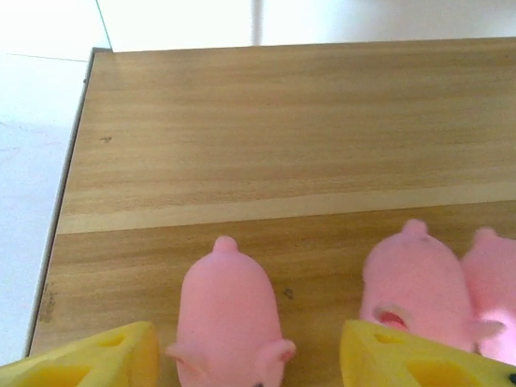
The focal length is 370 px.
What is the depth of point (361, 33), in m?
0.39
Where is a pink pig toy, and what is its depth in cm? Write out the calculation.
Location: (230, 352)
Opposite edges: (172, 357), (278, 315)
Span in the image = sqrt((278 - 172)^2 + (357 - 315)^2) = 114 px
Actual span ≈ 3.0 cm
Depth = focal length * actual span / span in the image = 370 * 3.0 / 114 = 9.7 cm
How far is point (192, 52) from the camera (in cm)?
20.6
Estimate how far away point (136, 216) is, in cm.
14.3
